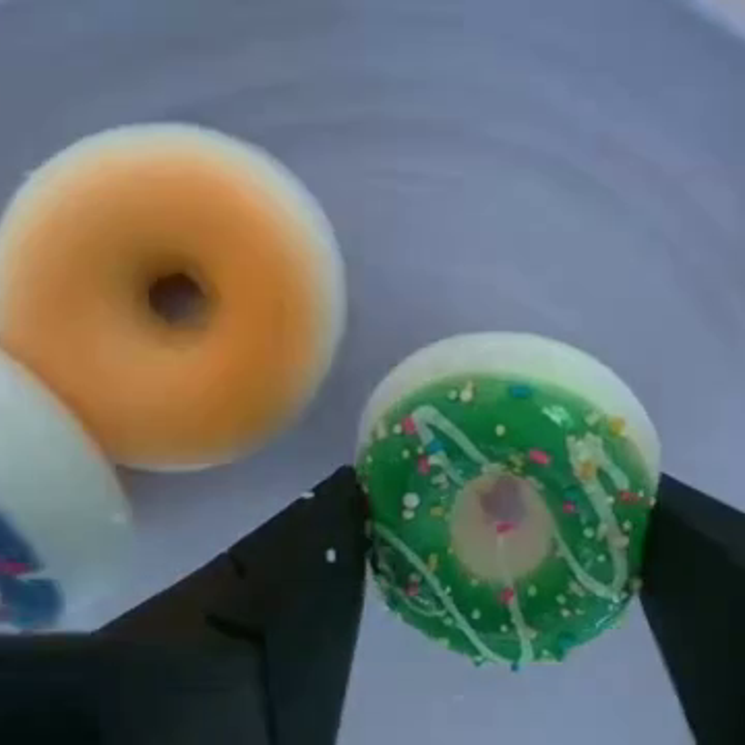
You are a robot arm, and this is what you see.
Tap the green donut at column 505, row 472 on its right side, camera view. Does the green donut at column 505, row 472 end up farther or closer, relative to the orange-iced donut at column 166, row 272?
closer

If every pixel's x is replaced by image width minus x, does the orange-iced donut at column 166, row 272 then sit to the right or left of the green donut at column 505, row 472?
right

